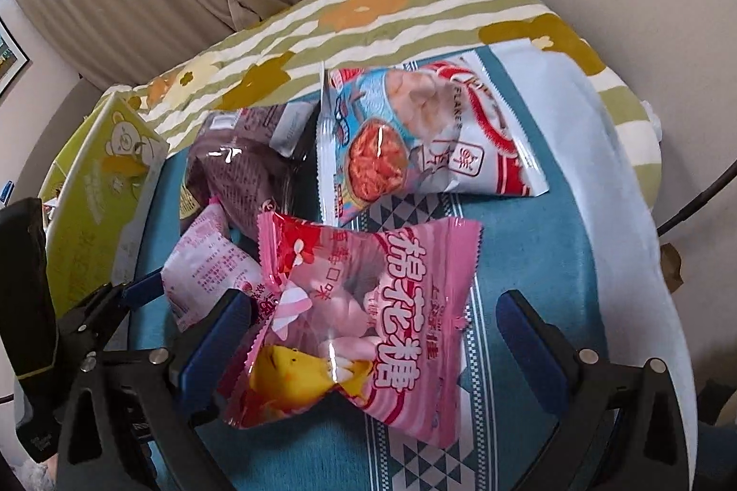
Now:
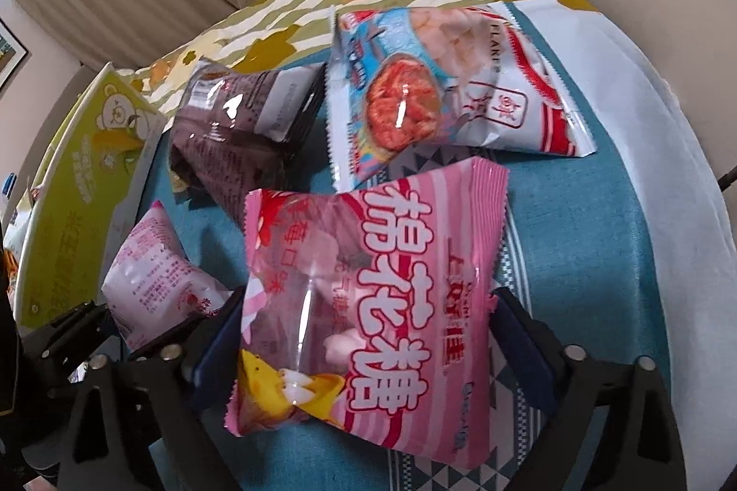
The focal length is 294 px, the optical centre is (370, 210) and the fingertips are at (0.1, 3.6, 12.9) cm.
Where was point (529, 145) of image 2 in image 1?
[486, 189]
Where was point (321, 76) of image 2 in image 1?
[316, 119]
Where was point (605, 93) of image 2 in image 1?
[563, 136]
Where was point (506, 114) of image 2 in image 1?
[465, 165]
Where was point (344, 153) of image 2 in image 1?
[331, 199]
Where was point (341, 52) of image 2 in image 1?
[329, 108]
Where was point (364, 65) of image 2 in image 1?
[347, 123]
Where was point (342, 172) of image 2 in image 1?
[329, 215]
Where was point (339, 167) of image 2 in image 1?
[326, 210]
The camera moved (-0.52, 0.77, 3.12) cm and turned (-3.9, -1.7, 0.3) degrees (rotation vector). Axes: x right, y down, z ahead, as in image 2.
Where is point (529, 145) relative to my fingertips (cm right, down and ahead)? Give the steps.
Same point in image 1: (486, 189)
Lens distortion: too large to triangulate
Depth by eye: about 11.8 cm
Right of the camera: about 7.3 cm
Down from the camera: about -3.0 cm
Offset = (right, down, depth) - fingertips = (7.3, -3.0, 11.8) - (0.1, 3.6, 12.9) = (7.2, -6.6, -1.1) cm
Would closing now pinch that exact spot? no
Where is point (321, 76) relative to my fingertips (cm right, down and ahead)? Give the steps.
Same point in image 1: (316, 119)
Lens distortion: too large to triangulate
Depth by eye: about 13.9 cm
Right of the camera: about -2.5 cm
Down from the camera: about -6.9 cm
Offset = (right, down, depth) - fingertips = (-2.5, -6.9, 13.9) - (0.1, 3.6, 12.9) = (-2.6, -10.5, 1.0) cm
Would closing now pinch that exact spot? no
